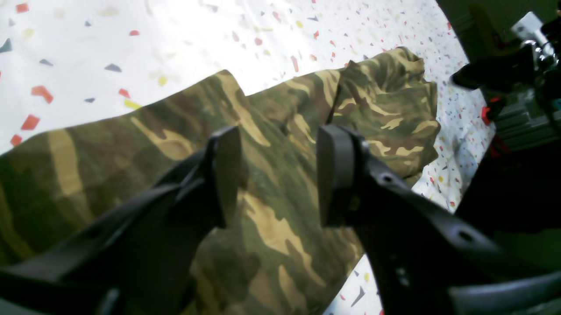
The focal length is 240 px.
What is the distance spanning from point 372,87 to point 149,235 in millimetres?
299

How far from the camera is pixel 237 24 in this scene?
237 mm

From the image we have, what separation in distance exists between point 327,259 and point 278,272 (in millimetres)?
46

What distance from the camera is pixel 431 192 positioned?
346mm

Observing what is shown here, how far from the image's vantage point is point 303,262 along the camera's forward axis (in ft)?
0.57

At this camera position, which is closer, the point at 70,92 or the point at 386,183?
the point at 386,183

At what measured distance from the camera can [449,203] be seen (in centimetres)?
36.4

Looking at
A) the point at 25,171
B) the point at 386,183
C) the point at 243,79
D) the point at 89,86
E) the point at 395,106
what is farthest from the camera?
the point at 395,106

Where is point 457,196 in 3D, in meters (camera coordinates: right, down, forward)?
(0.281, 0.060, 0.385)

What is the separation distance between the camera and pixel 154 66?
183 millimetres

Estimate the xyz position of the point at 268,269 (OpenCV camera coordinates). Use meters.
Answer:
(-0.011, 0.073, 0.158)

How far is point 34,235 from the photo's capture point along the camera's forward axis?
11.0 centimetres

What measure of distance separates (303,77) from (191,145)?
141 millimetres

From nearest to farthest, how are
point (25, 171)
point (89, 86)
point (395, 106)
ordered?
point (25, 171), point (89, 86), point (395, 106)

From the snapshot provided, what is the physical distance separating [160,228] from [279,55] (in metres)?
0.23

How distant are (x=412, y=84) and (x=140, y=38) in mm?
370

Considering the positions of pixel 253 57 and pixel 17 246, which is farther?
pixel 253 57

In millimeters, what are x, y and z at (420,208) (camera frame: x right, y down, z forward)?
(37, 13, 64)

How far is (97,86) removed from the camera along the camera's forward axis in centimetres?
15.8

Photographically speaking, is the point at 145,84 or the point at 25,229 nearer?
the point at 25,229

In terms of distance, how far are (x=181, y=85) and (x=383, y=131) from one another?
22.7 centimetres

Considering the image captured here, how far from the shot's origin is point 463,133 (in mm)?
466

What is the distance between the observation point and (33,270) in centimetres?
4.6
